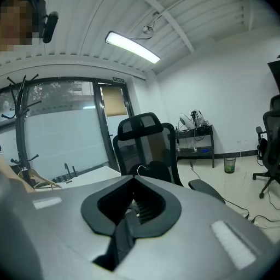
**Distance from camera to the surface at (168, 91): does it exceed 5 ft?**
yep

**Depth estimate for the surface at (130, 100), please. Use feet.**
approx. 7.2 ft

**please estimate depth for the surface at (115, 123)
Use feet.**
approx. 6.2 ft

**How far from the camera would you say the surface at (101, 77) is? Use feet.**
approx. 5.4 ft

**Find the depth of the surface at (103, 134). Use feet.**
approx. 5.5 ft

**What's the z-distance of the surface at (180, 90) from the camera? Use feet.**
approx. 6.0 ft

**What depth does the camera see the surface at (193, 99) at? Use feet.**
approx. 5.5 ft

